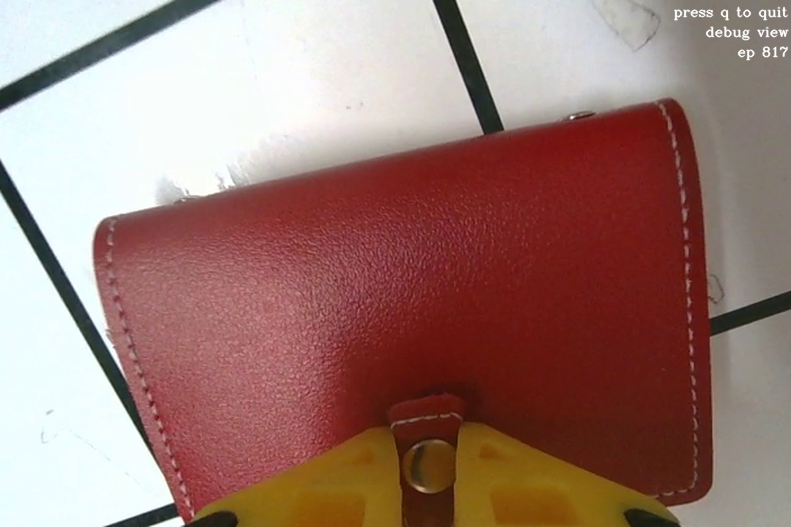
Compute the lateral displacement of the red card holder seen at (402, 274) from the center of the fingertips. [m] Left by 0.004 meters.
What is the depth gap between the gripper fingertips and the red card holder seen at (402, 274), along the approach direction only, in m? ~0.009 meters.
